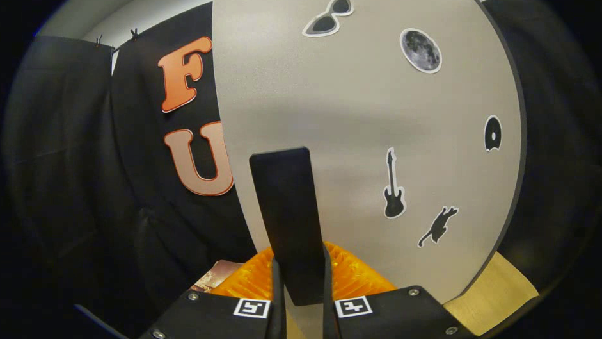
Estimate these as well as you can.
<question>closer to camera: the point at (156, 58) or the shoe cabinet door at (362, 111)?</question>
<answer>the shoe cabinet door at (362, 111)</answer>
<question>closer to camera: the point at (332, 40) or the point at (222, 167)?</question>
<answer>the point at (332, 40)</answer>
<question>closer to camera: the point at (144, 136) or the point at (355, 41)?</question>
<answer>the point at (355, 41)</answer>
